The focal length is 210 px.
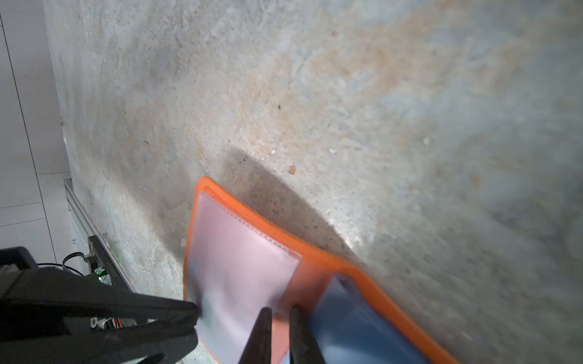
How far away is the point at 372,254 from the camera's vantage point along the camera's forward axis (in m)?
0.075

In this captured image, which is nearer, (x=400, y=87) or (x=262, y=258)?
(x=400, y=87)

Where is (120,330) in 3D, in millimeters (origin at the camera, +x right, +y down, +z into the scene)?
(-76, 61, 84)

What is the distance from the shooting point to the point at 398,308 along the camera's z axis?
7.2cm

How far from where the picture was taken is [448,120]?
6.0 centimetres

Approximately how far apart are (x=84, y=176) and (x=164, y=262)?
0.274m

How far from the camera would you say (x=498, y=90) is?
5.5 cm

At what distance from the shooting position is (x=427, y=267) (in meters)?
0.066

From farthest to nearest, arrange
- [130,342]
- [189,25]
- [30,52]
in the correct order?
1. [30,52]
2. [189,25]
3. [130,342]

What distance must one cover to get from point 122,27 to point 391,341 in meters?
0.249

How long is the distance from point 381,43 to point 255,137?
0.191 ft

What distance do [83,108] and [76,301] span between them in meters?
0.288

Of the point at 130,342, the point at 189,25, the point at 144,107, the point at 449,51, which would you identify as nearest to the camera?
the point at 449,51

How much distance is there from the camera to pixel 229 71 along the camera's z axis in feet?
0.344

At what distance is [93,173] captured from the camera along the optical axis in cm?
28.4

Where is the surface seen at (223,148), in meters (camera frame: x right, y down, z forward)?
(-0.038, -0.016, 0.115)

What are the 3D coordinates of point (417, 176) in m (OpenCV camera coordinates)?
(0.037, -0.001, 0.065)

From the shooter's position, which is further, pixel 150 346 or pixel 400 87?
pixel 150 346

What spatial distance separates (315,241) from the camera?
0.289 feet

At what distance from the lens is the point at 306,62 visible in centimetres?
8.2

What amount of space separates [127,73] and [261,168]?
0.526 feet

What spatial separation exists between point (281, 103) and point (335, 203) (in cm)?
4.4

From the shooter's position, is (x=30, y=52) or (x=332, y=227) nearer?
(x=332, y=227)
